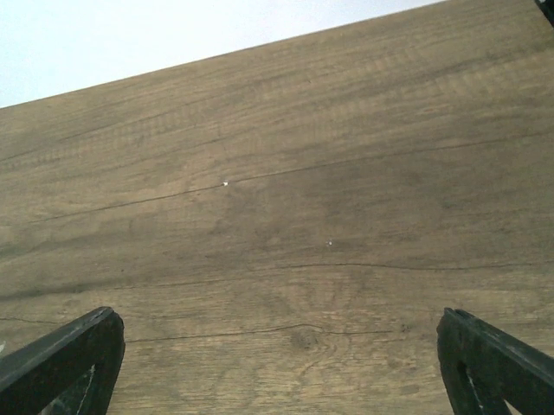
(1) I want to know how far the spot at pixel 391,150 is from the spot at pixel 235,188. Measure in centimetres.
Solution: Best guess: 13.2 centimeters.
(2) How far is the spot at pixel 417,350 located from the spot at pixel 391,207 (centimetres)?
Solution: They're about 10.0 centimeters apart.
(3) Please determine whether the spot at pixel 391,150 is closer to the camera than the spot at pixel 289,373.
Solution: no
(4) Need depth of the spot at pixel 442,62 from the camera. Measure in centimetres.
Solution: 30.1 centimeters.
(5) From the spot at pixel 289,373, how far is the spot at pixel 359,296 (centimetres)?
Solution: Around 6.8 centimeters, point to point.
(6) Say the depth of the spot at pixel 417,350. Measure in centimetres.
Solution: The depth is 20.8 centimeters.
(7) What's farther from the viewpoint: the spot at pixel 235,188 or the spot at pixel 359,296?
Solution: The farther one is the spot at pixel 235,188.
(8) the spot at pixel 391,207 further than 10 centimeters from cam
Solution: yes
